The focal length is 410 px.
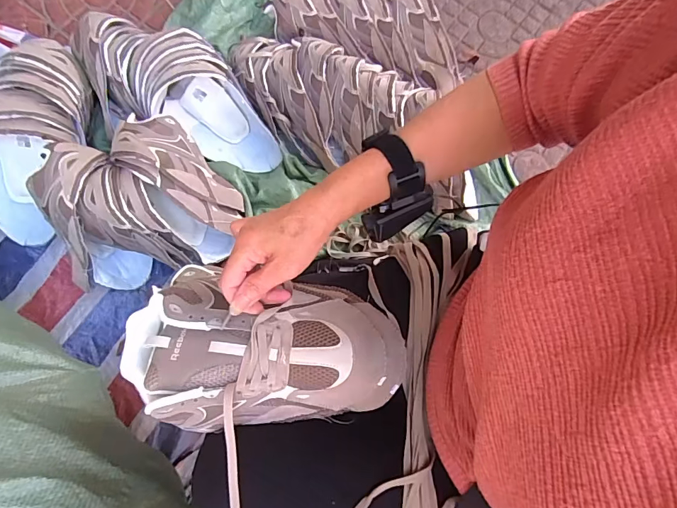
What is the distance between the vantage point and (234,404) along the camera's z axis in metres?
0.374

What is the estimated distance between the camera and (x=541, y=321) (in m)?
0.235

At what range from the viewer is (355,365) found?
14.37 inches

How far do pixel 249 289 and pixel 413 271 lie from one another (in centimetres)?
18.2

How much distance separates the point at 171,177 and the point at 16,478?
45.0 centimetres

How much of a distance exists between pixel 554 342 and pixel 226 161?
2.267ft

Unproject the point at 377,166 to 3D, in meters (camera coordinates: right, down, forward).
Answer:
(0.032, -0.075, 0.357)

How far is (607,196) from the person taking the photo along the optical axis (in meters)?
0.211

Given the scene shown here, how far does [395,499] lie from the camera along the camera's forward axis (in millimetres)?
378

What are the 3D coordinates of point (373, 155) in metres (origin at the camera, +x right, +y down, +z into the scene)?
(0.030, -0.086, 0.362)

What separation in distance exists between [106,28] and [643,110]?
81.2 cm

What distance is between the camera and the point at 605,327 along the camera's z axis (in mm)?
207

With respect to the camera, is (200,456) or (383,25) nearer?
(200,456)

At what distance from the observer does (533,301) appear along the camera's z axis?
23.9 centimetres

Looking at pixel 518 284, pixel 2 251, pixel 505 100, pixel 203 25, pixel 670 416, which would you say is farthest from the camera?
pixel 203 25

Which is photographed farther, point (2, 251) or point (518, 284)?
point (2, 251)

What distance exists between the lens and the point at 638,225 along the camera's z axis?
7.74 inches

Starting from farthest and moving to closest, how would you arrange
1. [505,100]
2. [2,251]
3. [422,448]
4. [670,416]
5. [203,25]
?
[203,25], [2,251], [422,448], [505,100], [670,416]

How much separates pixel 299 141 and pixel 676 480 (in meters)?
0.733

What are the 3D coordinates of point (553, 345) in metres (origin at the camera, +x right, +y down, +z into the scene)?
(0.114, 0.048, 0.229)

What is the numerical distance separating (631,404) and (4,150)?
0.893m

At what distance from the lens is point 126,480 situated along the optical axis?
45.0cm

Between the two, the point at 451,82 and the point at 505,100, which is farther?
the point at 451,82
